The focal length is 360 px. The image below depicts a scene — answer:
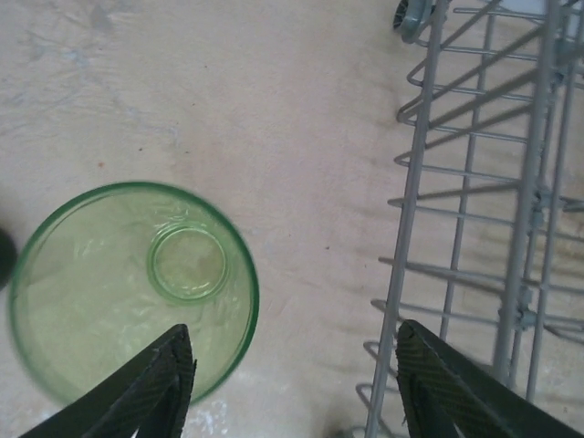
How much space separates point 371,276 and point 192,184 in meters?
0.15

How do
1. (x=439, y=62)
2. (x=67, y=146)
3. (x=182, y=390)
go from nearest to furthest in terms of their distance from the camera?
1. (x=182, y=390)
2. (x=67, y=146)
3. (x=439, y=62)

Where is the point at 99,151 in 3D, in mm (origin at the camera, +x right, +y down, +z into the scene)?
(-136, -47, 255)

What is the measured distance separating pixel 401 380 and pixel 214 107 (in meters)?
0.23

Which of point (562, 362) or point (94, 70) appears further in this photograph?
point (562, 362)

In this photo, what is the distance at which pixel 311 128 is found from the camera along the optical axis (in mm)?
277

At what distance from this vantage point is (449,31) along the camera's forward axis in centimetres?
28.6

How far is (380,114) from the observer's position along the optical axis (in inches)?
11.20

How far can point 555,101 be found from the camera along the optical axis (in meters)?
0.29

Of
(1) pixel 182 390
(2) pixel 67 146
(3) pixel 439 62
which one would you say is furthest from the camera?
(3) pixel 439 62

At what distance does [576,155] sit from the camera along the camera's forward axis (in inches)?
12.05

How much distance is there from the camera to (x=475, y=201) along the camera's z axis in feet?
0.95

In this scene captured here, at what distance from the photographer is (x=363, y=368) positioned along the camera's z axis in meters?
0.27

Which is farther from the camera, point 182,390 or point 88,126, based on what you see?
point 88,126

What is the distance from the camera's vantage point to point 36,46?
9.90 inches

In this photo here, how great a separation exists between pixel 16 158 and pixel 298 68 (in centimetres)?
21.4

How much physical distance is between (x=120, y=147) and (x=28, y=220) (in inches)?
3.18

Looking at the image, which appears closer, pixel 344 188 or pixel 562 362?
pixel 344 188

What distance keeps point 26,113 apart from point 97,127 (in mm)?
48

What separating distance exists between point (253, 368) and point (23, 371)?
0.16 metres

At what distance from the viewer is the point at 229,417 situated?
0.855 feet

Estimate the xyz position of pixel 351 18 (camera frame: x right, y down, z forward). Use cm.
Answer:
(5.1, -15.9, 28.4)

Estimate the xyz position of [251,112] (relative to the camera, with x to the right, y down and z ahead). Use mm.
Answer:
(-28, -79, 271)
